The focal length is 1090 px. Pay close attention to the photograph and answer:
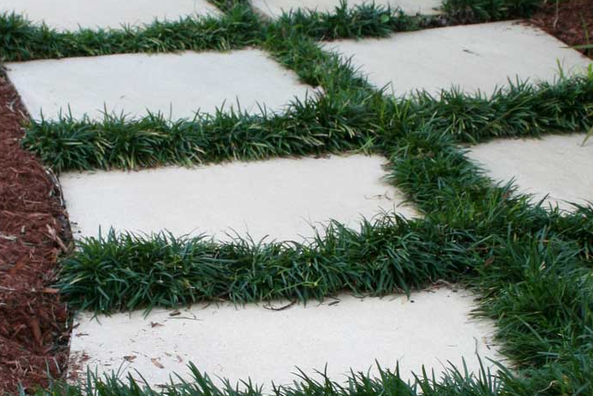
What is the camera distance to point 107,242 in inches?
113

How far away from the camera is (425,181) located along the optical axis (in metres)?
3.34

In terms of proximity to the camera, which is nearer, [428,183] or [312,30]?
[428,183]

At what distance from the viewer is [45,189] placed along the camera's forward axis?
10.6 ft

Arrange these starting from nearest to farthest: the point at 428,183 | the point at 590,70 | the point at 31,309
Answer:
the point at 31,309 < the point at 428,183 < the point at 590,70

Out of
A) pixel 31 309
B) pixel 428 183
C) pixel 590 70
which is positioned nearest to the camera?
pixel 31 309

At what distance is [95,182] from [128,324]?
2.54 ft

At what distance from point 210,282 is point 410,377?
0.61m

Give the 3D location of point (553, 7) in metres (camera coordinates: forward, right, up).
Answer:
(4.96, 1.15, 0.85)

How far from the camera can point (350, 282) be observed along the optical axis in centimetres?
288

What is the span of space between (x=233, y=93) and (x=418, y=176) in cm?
96

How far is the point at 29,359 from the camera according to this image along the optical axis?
8.25 feet

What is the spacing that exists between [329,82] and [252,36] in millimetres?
707

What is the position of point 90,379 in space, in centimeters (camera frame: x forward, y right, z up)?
(240, -46, -41)

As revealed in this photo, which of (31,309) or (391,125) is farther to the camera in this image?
(391,125)

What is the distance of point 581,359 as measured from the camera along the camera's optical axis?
8.06 feet

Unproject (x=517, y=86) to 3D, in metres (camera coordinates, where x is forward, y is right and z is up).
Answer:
(3.97, 0.79, 0.40)

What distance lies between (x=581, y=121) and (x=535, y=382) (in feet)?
5.60

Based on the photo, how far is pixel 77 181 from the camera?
3357mm

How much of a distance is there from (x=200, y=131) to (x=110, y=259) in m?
0.85

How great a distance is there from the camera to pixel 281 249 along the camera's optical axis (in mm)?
2950

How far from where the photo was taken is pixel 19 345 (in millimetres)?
2574
